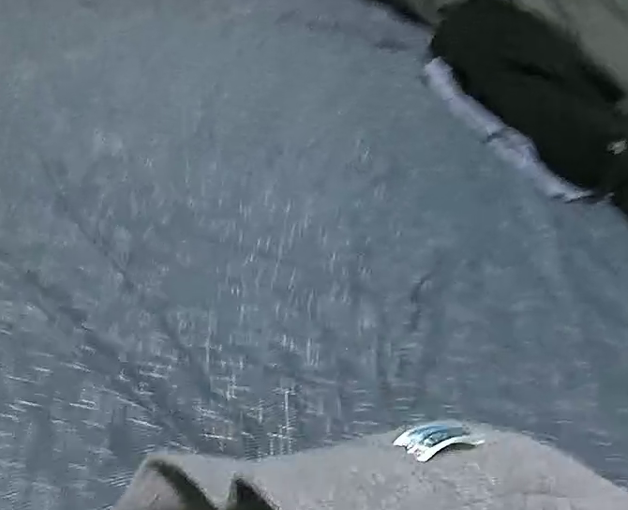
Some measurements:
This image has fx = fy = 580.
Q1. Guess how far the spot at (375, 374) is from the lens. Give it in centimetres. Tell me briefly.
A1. Estimated at 29.4 centimetres.

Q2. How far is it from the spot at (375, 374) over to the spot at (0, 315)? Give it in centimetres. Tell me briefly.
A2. Straight line: 19.1 centimetres.

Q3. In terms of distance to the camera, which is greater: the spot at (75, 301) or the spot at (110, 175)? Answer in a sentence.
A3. I think the spot at (110, 175).

